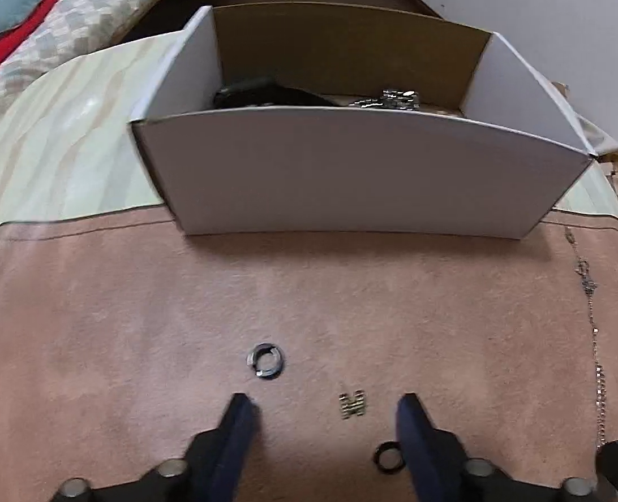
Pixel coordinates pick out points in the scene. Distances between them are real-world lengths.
<question>Give an estimate of the distance between the point at (514,147) and the point at (417,25).</question>
<answer>around 0.12m</answer>
<question>How far does the point at (258,399) sit from the point at (160,190)?</question>
<answer>around 0.09m</answer>
<question>Could you estimate how far the point at (514,147) is from the camera?</question>
<answer>around 0.11m</answer>
<question>Depth reading at the point at (258,399)?</question>
<answer>around 0.12m</answer>
<question>Please give distance of the point at (264,202) from the point at (134,89).</question>
<answer>around 0.19m</answer>
<question>How much distance separates the camera from the point at (160,190)?</question>
<answer>around 0.13m</answer>
